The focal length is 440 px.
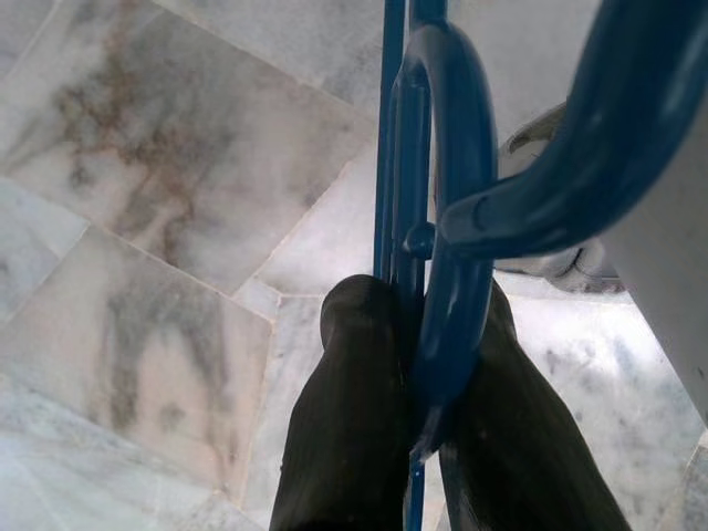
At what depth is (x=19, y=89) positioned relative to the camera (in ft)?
2.036

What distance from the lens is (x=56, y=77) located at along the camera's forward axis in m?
0.612

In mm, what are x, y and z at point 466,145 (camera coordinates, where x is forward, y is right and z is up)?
(64, 16, 18)

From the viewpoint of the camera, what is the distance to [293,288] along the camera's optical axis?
2.060 feet

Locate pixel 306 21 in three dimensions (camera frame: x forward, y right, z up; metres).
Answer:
(0.553, -0.061, 0.313)

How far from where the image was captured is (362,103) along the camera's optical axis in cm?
56.6

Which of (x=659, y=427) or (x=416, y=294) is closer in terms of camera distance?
(x=416, y=294)

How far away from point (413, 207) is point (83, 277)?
0.710m

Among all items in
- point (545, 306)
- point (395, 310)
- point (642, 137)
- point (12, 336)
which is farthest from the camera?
point (12, 336)

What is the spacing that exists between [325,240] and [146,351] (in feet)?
1.079

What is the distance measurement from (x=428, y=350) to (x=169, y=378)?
69.8 centimetres

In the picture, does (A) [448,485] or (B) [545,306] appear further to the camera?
(B) [545,306]

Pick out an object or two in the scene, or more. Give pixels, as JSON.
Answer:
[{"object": "blue plastic hanger", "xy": [445, 211]}]

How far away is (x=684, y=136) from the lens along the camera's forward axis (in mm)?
50

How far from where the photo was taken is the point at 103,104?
2.006ft

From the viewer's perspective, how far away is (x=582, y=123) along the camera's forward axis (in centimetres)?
5.2

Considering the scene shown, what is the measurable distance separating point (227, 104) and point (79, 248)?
31.2 centimetres

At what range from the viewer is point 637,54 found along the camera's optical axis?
0.160 feet
